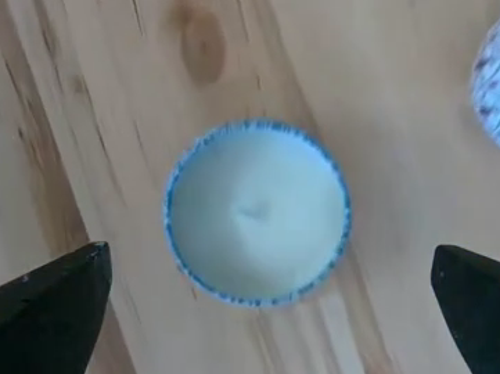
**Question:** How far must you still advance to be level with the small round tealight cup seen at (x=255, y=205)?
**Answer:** 4.3 cm

